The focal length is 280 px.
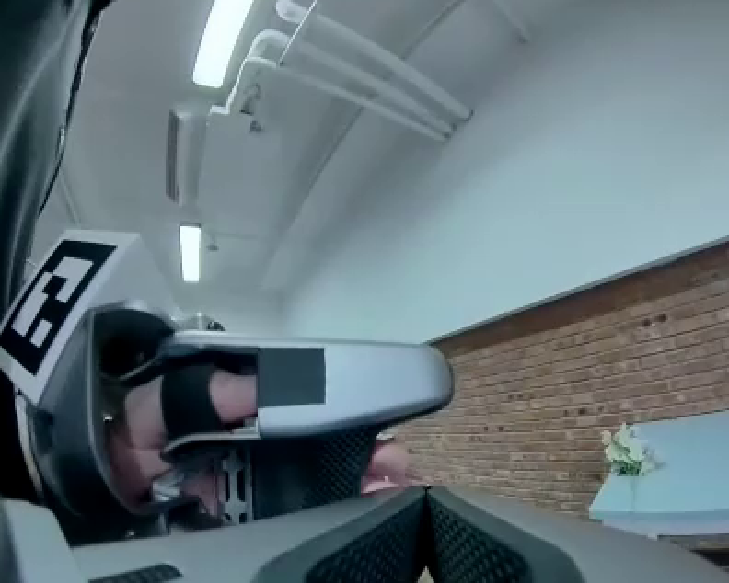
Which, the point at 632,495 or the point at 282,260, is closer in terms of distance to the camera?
the point at 632,495

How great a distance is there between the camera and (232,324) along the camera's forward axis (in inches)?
169.92

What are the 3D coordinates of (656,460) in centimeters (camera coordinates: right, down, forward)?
(75.1, 41.8, 38.6)

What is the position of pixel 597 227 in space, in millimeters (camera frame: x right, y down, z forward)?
(994, -337, 973)

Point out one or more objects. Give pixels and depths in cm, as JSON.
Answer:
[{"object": "red brick wall", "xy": [674, 346], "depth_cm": 69.6}]

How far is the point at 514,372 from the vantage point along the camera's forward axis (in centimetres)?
136.0

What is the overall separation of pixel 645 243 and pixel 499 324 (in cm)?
88.5

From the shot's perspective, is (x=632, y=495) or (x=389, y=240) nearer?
(x=632, y=495)

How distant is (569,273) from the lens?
1065 mm

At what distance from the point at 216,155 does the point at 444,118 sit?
74.17 inches

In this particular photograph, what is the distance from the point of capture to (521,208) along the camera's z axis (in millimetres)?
1321

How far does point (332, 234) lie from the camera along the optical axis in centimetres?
323.8

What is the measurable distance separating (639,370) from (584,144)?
111.3cm

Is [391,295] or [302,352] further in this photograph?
[391,295]

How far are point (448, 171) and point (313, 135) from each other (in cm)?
122.5

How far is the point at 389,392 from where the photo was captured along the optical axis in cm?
8.7

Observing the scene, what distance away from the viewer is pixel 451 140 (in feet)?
5.98

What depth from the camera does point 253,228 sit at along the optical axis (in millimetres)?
3334
